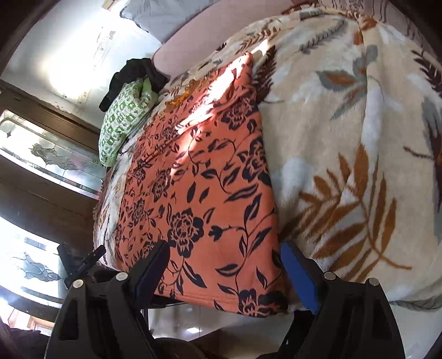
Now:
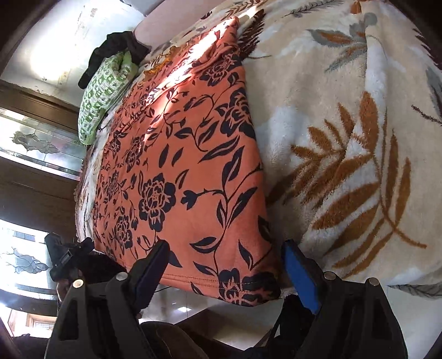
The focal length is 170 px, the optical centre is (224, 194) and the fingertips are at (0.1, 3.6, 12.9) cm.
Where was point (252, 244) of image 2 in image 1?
[266, 270]
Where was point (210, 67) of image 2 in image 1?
[230, 109]
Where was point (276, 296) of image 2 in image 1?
[284, 309]
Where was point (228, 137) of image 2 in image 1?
[248, 183]
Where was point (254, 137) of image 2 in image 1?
[270, 185]
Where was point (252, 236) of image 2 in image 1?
[267, 264]
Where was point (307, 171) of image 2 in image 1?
[310, 213]
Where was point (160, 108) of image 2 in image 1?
[184, 144]
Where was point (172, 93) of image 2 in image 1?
[195, 132]
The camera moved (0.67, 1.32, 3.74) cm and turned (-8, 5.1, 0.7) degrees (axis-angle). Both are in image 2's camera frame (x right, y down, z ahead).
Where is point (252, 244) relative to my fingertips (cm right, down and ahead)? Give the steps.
Same point in image 1: (266, 270)
Lens distortion: small
With the camera's turn undone = (266, 270) rotated by (8, -5.1, -0.7) degrees = (249, 242)
Shift in x = 249 - 252 = -3 px, too small to triangulate
Estimated depth: about 12.0 cm
Right of the camera: about 2.0 cm
Down from the camera: about 3.7 cm
From the fingertips = (right, down, depth) - fingertips = (2.0, 3.7, 12.0) - (0.1, 3.6, 12.9) = (1.9, 0.1, -0.9) cm
Would closing now pinch that exact spot? yes
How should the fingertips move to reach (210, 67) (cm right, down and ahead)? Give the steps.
Same point in image 1: (230, 109)
Lens distortion: too large to triangulate
Estimated depth: about 21.4 cm
Right of the camera: about -2.2 cm
Down from the camera: about -20.3 cm
From the fingertips = (right, down, depth) - fingertips = (-2.2, -20.3, 21.4) - (0.1, 3.6, 12.9) = (-2.3, -23.9, 8.5) cm
Would closing now pinch that exact spot? no
